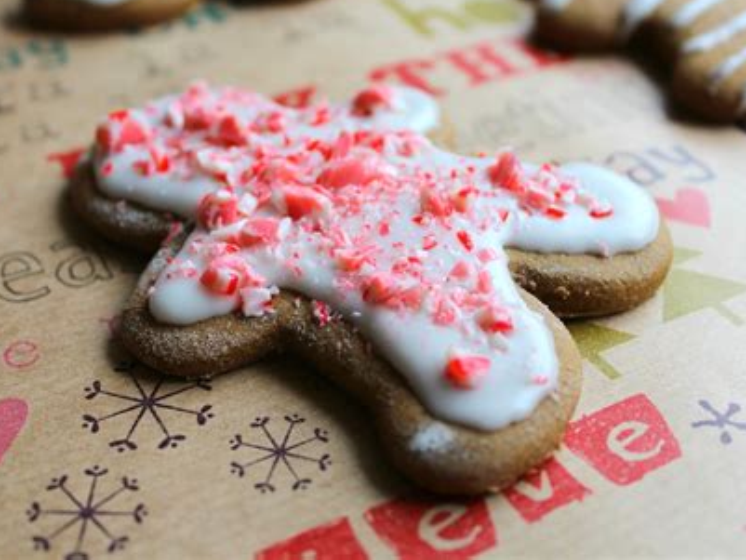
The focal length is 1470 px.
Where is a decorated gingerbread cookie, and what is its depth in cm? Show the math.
Position in the image: (374, 263)
Edge pixels: (84, 168), (620, 307)
Size in the image = √((620 − 84)² + (307 − 168)²) = 554 px
Actual size ≈ 8.7 cm
Distance = focal length × actual size / size in the image = 1470 × 8.7 / 554 = 23.1 cm
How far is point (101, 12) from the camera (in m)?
0.313
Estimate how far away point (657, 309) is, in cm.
24.0
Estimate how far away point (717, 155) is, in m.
0.275
